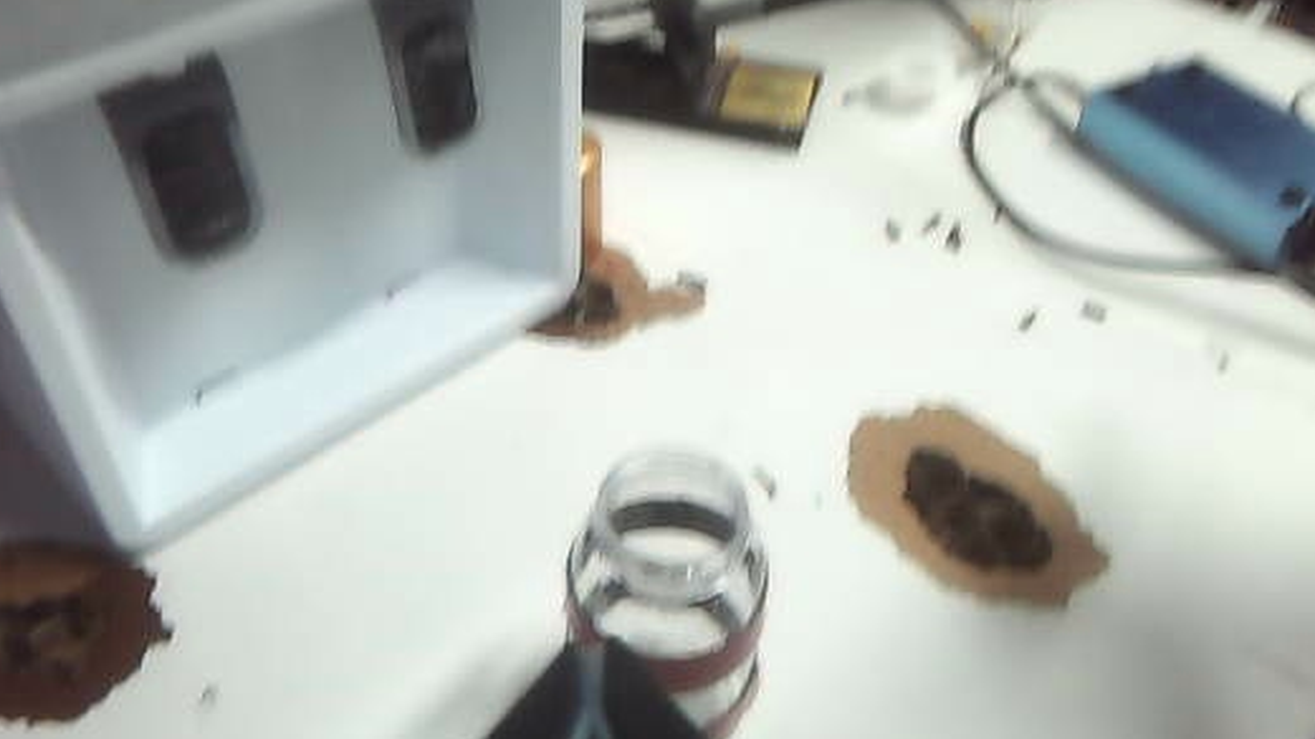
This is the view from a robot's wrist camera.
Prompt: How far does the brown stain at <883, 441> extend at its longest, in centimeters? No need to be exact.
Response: 11

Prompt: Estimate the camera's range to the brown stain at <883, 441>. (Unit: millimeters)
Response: 524

